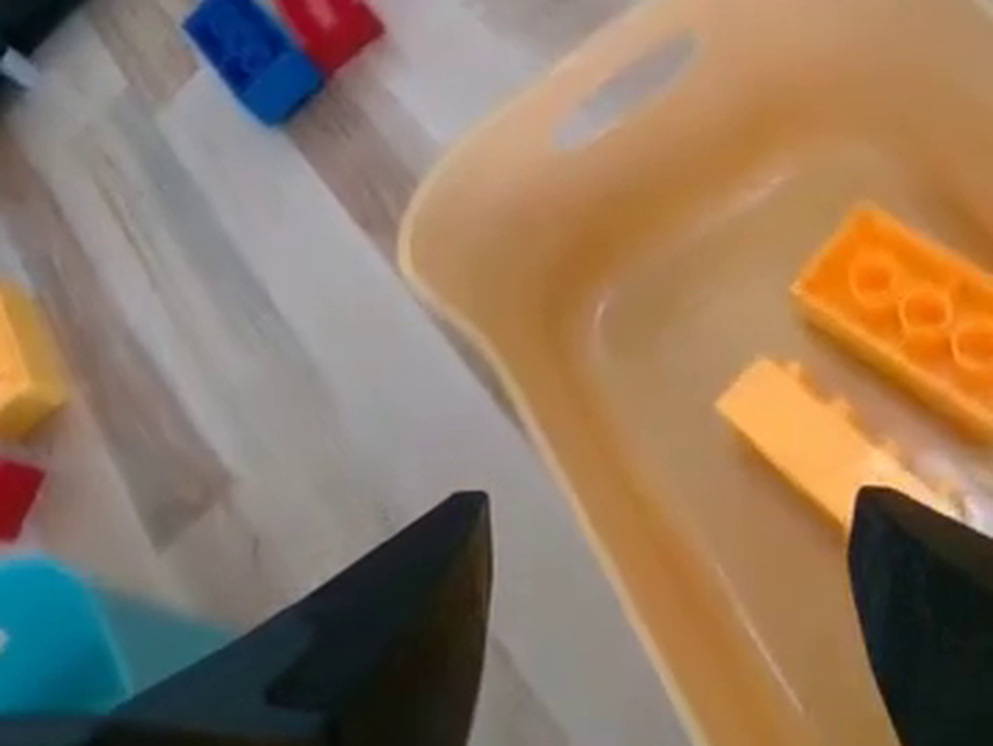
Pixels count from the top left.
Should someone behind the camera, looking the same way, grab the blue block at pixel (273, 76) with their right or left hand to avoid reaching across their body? left
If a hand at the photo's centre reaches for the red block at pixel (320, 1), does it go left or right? left
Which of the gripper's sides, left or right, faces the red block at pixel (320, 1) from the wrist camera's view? left
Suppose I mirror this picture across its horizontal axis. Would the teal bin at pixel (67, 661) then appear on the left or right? left
